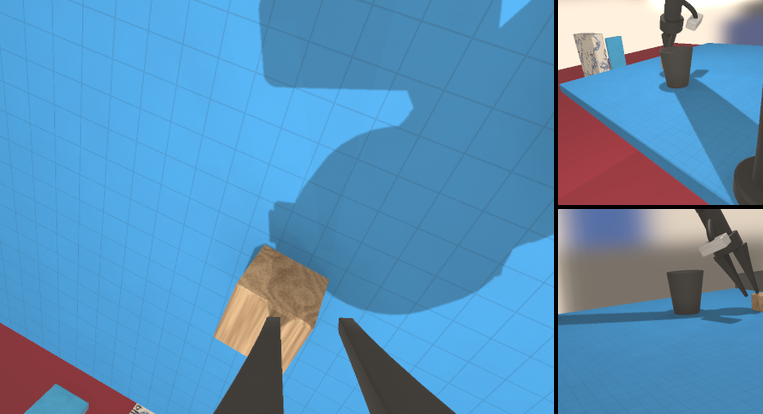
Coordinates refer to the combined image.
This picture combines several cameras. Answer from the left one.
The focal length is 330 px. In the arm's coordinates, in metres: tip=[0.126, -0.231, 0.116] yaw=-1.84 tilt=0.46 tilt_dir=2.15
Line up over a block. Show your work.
Block: pixel (273, 296)
Spot straight below the gripper: (324, 277)
Error right in the image ≈ -0.018 m
Error up in the image ≈ 0.008 m (measured in the arm's xy plane; from this camera angle, the point appears below the landing spot)
Image right, in the arm's axes = (cos(yaw), sin(yaw)) = (cos(-1.84), sin(-1.84)) = (-0.266, -0.964)
Image up, in the arm's axes = (-sin(yaw), cos(yaw)) = (0.964, -0.266)
Move = error right × image right + error up × image up = -0.018 × (-0.266, -0.964) + 0.008 × (0.964, -0.266) = (0.013, 0.015) m
Target = tip + move = (0.126, -0.231) + (0.013, 0.015) = (0.139, -0.216) m
Length of the move = √(0.013² + 0.015²) = 0.01985 m
Lined up before moving (within 0.02 m)? 0.01985 < 0.02, so yes
